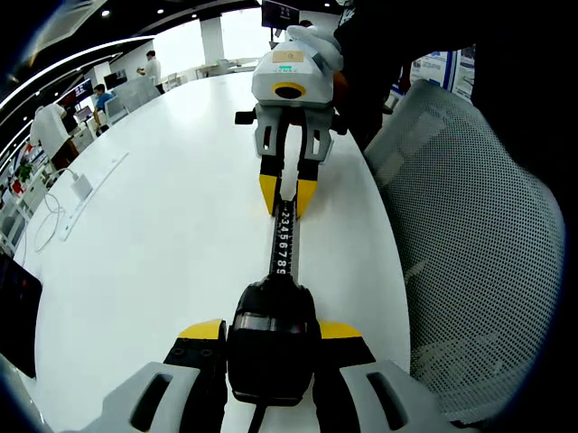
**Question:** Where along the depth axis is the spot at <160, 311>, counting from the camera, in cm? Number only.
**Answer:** 15.7

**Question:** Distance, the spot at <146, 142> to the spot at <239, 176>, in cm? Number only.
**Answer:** 36.8

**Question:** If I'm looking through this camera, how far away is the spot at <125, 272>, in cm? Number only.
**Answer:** 18.0

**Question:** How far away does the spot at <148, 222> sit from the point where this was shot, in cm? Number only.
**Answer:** 22.8

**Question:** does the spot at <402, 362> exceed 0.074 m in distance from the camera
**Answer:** Yes

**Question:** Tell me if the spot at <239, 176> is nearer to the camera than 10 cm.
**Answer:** No

